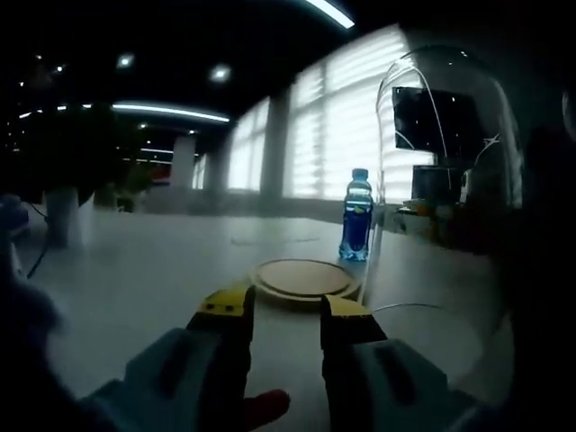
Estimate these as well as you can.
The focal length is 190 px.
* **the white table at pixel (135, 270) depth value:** 223 millimetres
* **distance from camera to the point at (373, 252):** 505 millimetres
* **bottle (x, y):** (356, 216)
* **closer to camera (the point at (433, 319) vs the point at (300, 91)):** The point at (433, 319)
